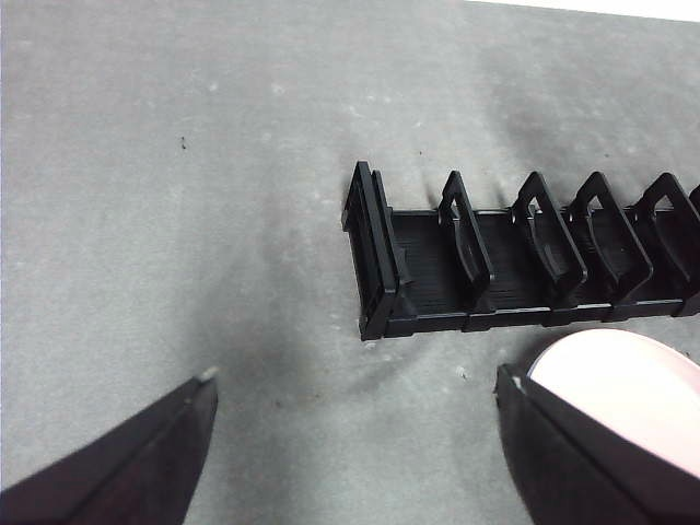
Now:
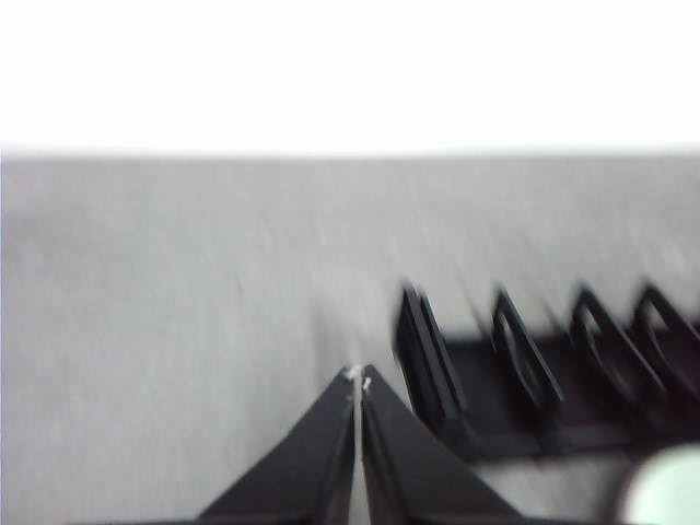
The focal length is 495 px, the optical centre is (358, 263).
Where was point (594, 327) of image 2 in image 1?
[535, 206]
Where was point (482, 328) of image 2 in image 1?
[432, 199]
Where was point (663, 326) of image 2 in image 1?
[601, 210]
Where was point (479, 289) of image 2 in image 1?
[433, 158]
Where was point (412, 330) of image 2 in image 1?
[361, 203]
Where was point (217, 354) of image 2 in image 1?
[159, 212]
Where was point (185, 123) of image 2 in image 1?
out of view
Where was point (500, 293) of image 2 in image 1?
[452, 169]
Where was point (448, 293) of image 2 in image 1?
[402, 162]
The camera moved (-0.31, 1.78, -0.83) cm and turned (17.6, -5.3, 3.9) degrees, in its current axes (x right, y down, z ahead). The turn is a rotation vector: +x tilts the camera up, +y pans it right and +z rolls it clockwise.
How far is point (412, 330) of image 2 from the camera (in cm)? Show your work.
Same point in image 1: (361, 203)
Lens distortion: small
Without the rotation = (361, 203) rotated by (-17.6, 5.3, -3.9) degrees = (409, 355)
Disparity in y = 355 - 330 = 25 px
Pixels from centre = 355 - 263 = 92 px
Depth = (focal length · move down - pixels from centre · move ahead) / disparity = (495 · 1.78 - 92 · (-0.83)) / 25 = (881.1 - (-76.36)) / 25 = 957.46 / 25 = 38.3 cm
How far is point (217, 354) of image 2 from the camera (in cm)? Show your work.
Same point in image 1: (159, 212)
Lens distortion: small
Without the rotation = (159, 212) rotated by (-17.6, 5.3, -3.9) degrees = (210, 377)
Disparity in y = 377 - 354 = 23 px
Pixels from centre = 377 - 263 = 114 px
Depth = (focal length · move down - pixels from centre · move ahead) / disparity = (495 · 1.78 - 114 · (-0.83)) / 23 = (881.1 - (-94.62)) / 23 = 975.72 / 23 = 42.4 cm
